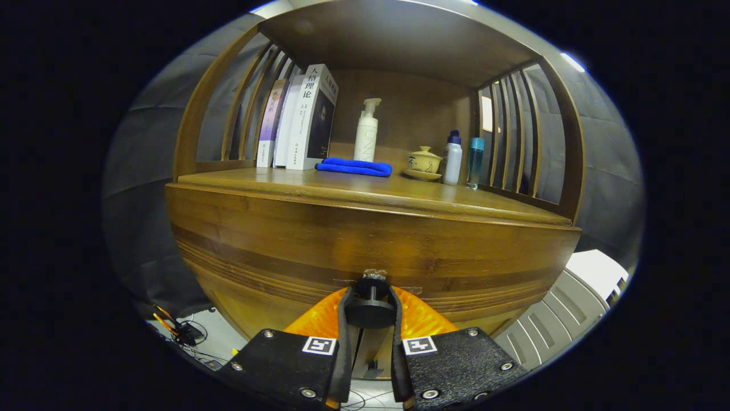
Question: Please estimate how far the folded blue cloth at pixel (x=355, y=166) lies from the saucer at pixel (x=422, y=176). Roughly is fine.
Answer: 135 mm

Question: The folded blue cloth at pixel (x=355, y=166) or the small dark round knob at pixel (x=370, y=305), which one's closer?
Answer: the small dark round knob

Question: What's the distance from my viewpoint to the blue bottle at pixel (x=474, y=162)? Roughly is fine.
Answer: 371 mm

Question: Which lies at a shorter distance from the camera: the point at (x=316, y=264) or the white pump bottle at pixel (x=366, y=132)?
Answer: the point at (x=316, y=264)

